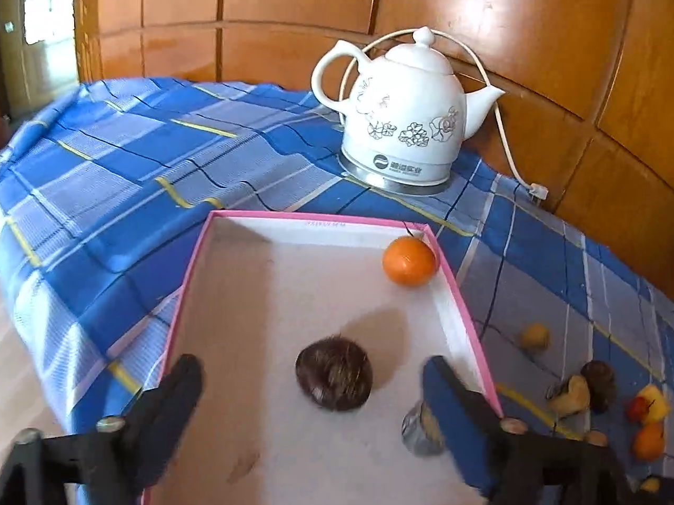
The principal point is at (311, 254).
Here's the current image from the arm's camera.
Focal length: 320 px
**Roughly where is the white kettle relative to the camera, in mm? Use x right, y down, z forward for the axes and give x, y, z.**
(103, -166, 304)

